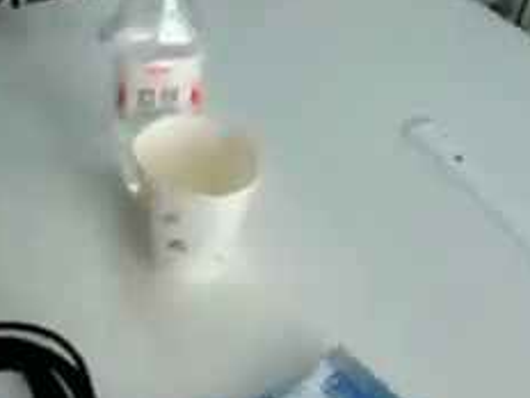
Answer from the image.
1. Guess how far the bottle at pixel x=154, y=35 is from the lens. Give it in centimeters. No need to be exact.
25 cm.
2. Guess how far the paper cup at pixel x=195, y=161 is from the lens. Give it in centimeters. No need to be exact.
29 cm.
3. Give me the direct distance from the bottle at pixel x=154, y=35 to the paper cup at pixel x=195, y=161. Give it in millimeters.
79 mm.
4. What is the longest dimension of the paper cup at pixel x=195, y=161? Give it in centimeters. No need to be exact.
10 cm.
